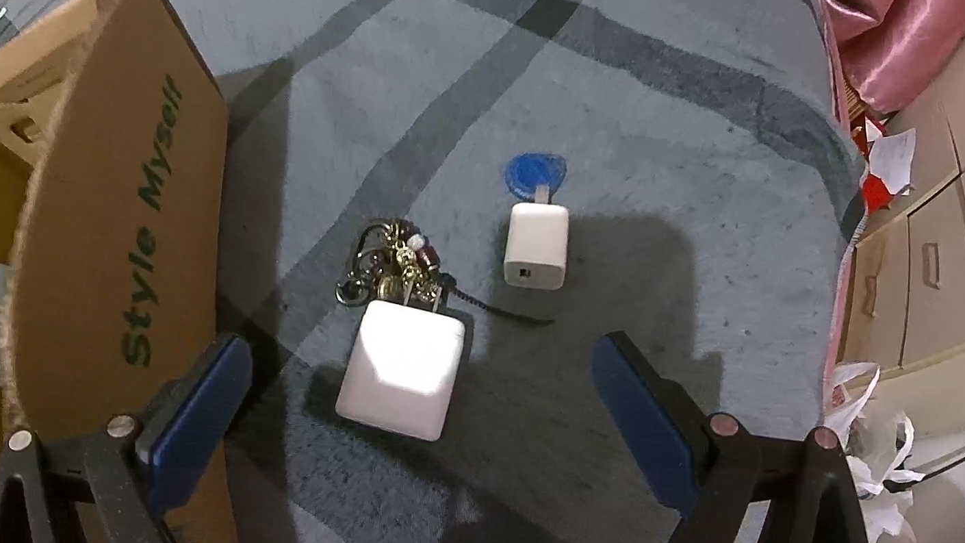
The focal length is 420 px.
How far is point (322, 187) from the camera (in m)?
0.215
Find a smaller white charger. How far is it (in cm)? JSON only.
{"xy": [536, 245], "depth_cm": 17.4}
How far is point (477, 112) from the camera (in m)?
0.232
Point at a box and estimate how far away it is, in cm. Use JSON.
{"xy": [111, 185], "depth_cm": 11.8}
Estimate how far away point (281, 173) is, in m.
0.221
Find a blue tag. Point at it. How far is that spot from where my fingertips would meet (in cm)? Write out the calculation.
Where the fingertips would meet: pixel (428, 330), depth ≈ 12.9 cm
Blue tag: pixel (532, 173), depth ≈ 20.9 cm
Ahead = object depth - fingertip depth = 20.9 - 12.9 = 8.0 cm
Right of the fingertips ≈ 5.3 cm
Down from the fingertips ≈ -5.7 cm
Straight-line distance = √(ahead² + right² + down²) = √(8.0² + 5.3² + (-5.7)²) = 11.2 cm
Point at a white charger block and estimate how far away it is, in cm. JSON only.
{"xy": [402, 370], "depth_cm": 15.6}
